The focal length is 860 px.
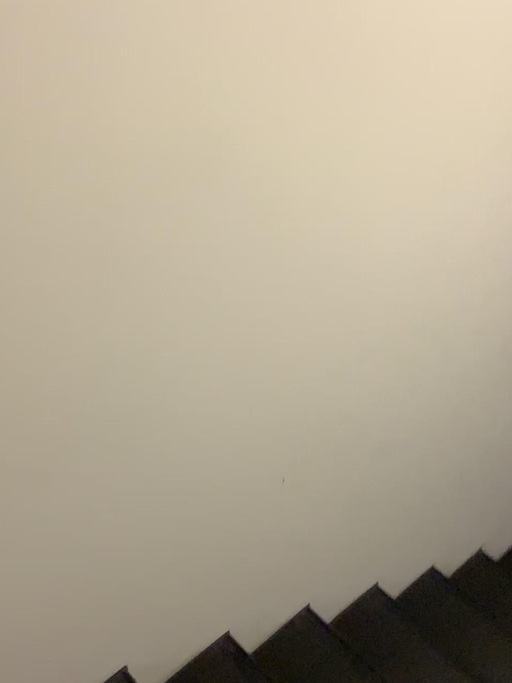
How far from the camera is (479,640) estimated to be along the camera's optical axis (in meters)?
2.56

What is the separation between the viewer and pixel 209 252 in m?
1.50

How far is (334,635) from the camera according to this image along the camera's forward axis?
93.4 inches

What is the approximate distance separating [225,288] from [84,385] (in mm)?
319

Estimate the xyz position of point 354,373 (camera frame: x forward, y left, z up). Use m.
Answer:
(2.00, -0.23, -0.07)

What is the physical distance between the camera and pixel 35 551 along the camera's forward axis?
153 centimetres

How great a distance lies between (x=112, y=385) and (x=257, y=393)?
393mm

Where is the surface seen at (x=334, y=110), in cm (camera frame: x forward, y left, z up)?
(156, -14, 41)

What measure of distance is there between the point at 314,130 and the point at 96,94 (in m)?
0.48

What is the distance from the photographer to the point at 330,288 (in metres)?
1.79

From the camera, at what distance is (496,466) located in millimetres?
2825

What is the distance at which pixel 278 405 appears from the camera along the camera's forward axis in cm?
185

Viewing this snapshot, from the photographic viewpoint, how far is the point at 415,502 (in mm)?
2531

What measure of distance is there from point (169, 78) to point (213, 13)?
0.12 metres

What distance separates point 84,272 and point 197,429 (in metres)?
0.49

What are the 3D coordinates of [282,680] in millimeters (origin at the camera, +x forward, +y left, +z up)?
(2179, -66, -856)

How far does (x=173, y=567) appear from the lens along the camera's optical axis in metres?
1.85
